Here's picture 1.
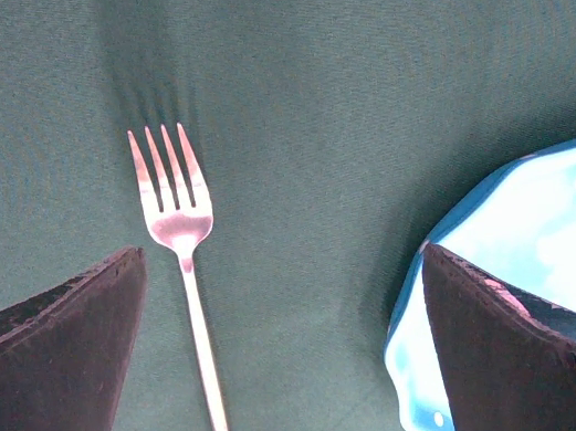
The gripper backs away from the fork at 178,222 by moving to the right.
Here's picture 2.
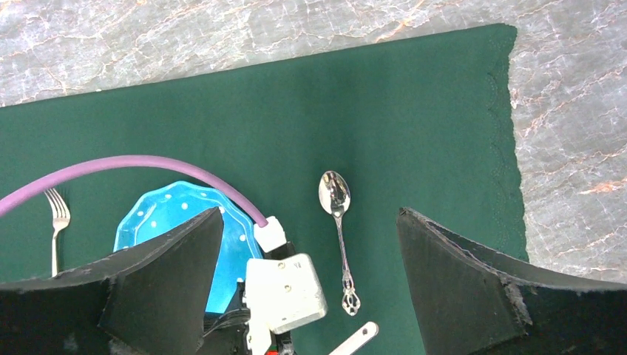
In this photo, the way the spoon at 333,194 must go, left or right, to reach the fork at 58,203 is left.
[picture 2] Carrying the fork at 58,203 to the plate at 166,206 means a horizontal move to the right in the frame.
